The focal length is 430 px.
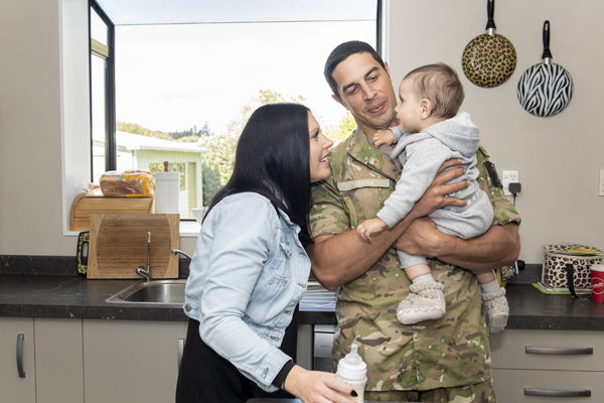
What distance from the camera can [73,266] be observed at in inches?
92.6

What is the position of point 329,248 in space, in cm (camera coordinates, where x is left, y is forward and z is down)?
(-8, 124, 13)

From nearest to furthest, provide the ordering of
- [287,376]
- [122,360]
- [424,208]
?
[287,376]
[424,208]
[122,360]

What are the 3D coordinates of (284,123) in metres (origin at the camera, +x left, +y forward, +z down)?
(0.05, 1.11, -0.20)

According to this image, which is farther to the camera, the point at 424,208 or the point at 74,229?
the point at 74,229

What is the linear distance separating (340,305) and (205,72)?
1.95 m

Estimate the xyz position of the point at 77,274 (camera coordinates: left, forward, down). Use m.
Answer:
(1.22, 2.35, 0.39)

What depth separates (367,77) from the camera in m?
1.37

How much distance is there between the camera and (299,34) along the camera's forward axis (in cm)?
271

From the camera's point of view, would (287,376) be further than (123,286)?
No

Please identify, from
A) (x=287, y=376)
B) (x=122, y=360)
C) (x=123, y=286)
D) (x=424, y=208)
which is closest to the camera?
(x=287, y=376)

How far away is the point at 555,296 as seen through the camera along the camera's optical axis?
195 cm

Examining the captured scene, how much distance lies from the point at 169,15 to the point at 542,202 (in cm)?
239

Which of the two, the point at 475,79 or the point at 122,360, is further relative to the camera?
the point at 475,79

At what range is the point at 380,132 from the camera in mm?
1406

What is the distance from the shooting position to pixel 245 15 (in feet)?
8.79

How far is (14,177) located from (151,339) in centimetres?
131

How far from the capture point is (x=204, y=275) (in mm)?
1057

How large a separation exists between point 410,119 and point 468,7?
121 cm

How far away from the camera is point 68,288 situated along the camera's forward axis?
2051mm

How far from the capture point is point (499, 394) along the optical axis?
66.7 inches

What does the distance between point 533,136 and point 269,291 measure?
5.72 ft

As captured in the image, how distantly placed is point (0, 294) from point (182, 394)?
1.30 meters
